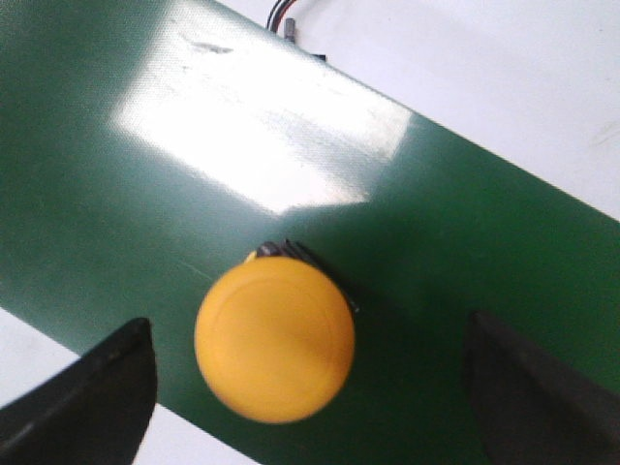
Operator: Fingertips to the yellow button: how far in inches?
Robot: approx. 0.4 inches
